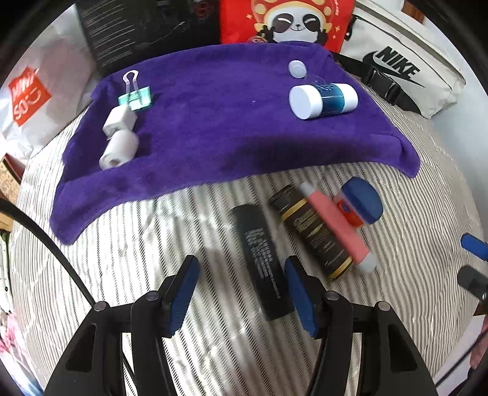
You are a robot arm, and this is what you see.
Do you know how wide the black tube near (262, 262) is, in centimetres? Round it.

Approximately 2 centimetres.

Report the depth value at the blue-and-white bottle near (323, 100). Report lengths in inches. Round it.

Approximately 6 inches.

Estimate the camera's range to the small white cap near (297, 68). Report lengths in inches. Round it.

Approximately 7 inches.

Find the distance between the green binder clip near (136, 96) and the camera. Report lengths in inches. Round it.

Approximately 7 inches.

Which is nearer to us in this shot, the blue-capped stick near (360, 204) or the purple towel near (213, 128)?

The blue-capped stick.

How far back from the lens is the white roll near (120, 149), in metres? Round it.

Approximately 0.12 metres.

